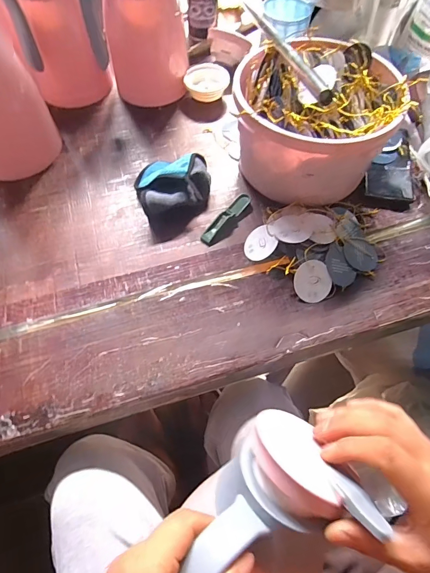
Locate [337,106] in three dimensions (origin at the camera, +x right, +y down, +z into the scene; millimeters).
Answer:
(158, -231, 471)

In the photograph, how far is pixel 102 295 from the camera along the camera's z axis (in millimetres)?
478

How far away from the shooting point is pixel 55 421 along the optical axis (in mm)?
403

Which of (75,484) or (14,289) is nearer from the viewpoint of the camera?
(75,484)

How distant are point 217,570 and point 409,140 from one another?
0.667 metres

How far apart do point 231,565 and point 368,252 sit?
0.404 m

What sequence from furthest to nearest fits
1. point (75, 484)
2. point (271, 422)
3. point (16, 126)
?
1. point (16, 126)
2. point (75, 484)
3. point (271, 422)

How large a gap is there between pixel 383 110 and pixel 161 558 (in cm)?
50.4

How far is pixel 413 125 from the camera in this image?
619 millimetres

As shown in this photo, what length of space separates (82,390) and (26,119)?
0.421 meters

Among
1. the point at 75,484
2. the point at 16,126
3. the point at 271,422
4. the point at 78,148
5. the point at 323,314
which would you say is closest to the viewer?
the point at 271,422

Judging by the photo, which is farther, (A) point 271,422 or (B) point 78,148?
(B) point 78,148

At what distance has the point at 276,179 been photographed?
0.499 meters

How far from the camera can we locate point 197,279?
490mm

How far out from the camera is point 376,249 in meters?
0.508

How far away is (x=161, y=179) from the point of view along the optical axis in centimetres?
51.9

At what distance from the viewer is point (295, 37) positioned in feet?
1.659

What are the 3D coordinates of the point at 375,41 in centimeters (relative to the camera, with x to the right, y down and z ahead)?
(35.5, -54.4, 81.2)

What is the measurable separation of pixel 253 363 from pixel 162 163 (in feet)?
1.118

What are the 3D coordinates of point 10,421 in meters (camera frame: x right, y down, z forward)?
(-0.224, 0.149, 0.402)

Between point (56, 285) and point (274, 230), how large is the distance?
29.8cm

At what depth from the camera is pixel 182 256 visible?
508mm
